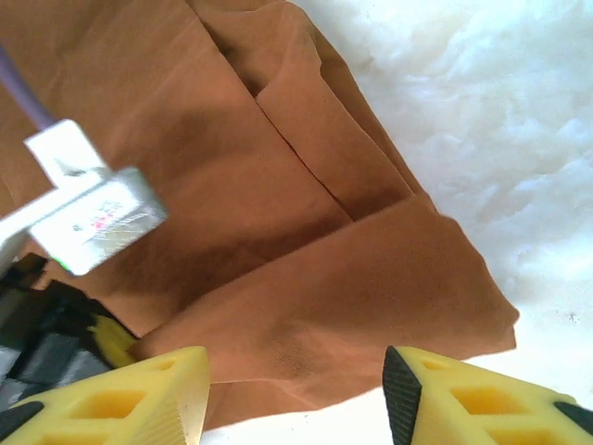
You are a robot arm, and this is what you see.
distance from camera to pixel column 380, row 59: 22.0 cm.
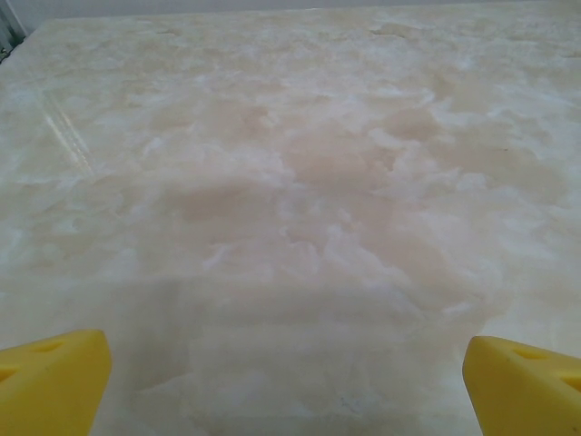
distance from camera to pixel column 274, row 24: 35.1 cm.
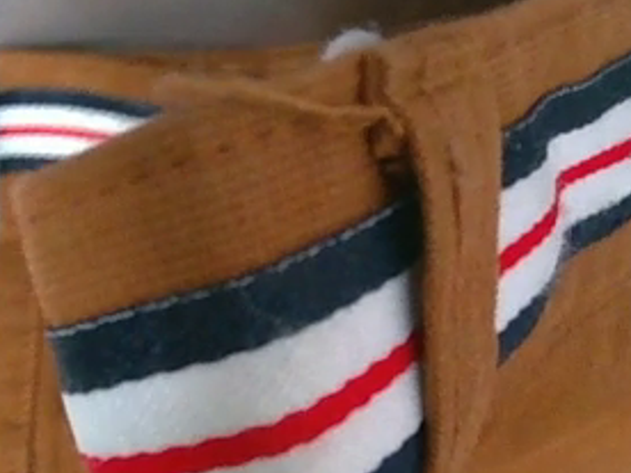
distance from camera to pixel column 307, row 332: 6.3 cm.
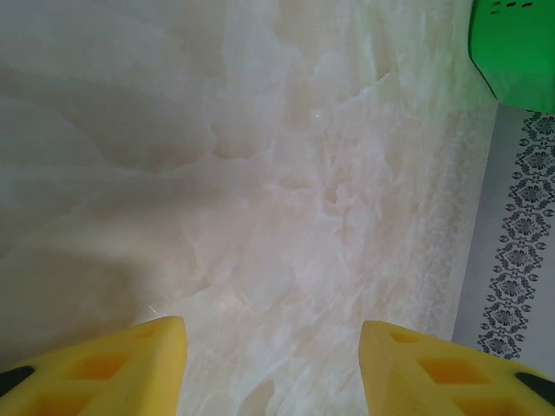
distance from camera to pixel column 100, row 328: 8.8 cm.
